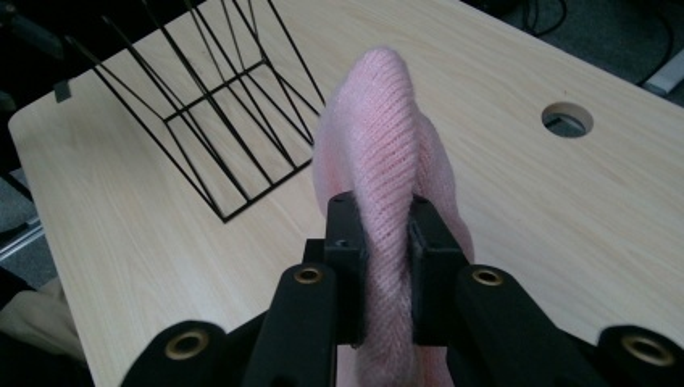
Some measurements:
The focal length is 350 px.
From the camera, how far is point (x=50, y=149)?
46.9 centimeters
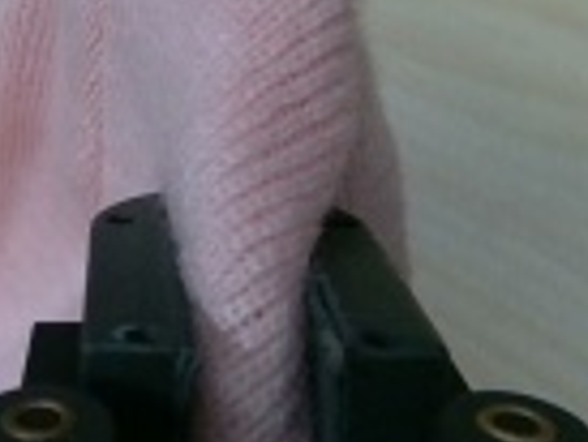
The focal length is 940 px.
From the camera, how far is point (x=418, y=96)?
24.7 centimeters
